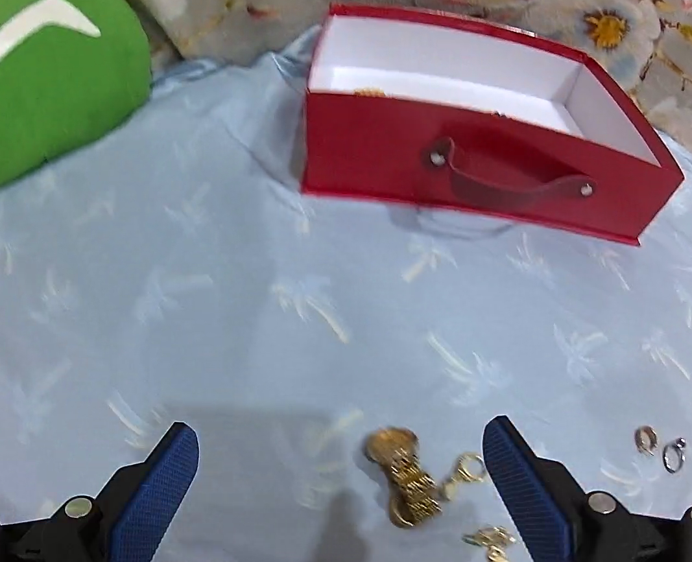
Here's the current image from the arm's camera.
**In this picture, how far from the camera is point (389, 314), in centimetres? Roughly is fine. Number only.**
23

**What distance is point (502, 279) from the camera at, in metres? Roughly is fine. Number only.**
0.26

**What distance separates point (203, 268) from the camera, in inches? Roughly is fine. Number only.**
10

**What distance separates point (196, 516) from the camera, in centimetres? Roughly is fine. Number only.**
14

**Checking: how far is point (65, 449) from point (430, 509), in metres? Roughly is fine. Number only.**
0.18

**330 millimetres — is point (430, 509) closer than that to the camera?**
yes

